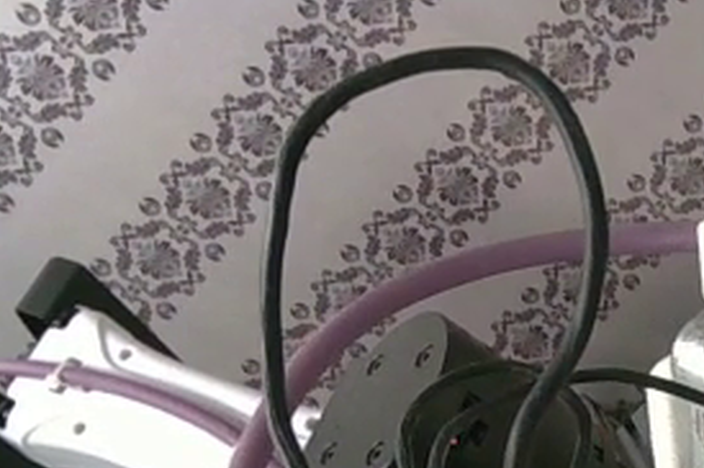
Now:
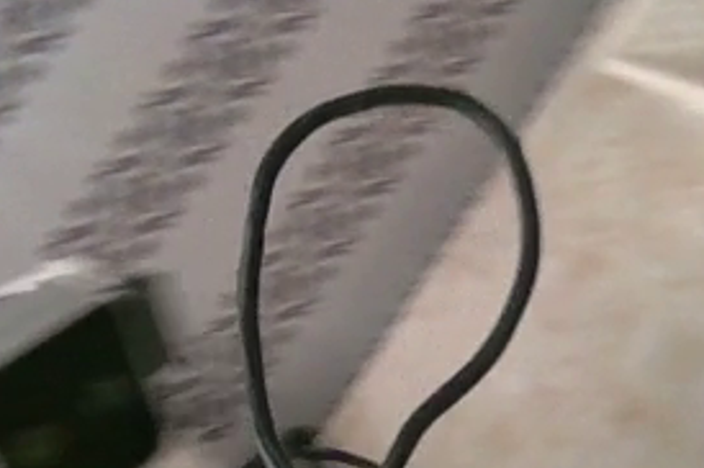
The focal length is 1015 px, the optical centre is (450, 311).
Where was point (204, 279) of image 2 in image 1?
[615, 156]
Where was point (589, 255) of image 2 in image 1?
out of view
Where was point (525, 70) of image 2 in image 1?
out of view
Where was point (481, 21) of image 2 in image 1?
out of view
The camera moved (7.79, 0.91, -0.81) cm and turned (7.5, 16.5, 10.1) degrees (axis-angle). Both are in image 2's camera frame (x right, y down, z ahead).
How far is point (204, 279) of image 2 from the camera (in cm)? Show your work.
Same point in image 1: (615, 156)
Lens distortion: small
Without the rotation = (615, 156) rotated by (-7.5, -16.5, -10.1) degrees = (304, 290)
Disparity in x = 304 - 204 = 100 px
Pixels from centre = 304 - 450 = -146 px
Depth = (focal length * move right - pixels from centre * move ahead) / disparity = (1015 * 7.79 - (-146) * (-0.81)) / 100 = (7906.85 - 118.26) / 100 = 7788.59 / 100 = 77.9 cm
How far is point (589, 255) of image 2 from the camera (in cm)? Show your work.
Same point in image 1: out of view, so can't triangulate
Estimated depth ~ 65.5 cm
